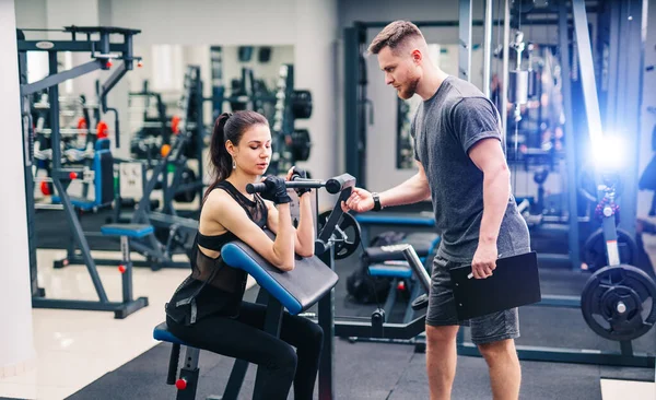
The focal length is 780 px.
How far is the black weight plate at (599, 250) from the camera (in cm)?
495.3
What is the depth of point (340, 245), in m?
2.98
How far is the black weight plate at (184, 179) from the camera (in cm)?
795.3
